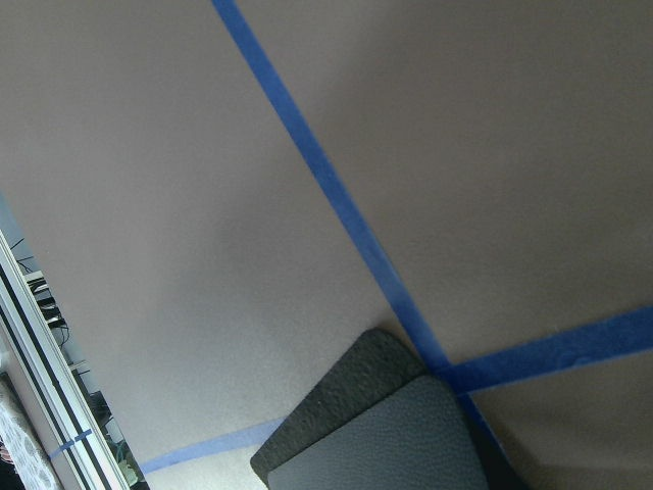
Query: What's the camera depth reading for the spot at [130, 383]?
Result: 396 millimeters
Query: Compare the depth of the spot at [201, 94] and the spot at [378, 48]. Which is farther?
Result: the spot at [201, 94]
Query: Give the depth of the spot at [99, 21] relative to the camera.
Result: 248 millimeters
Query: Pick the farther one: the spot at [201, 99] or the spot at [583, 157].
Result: the spot at [201, 99]
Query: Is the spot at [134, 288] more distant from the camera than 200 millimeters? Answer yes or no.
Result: yes
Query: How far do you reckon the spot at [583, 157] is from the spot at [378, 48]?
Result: 66 millimeters
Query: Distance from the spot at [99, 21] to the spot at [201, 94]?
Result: 92 millimeters
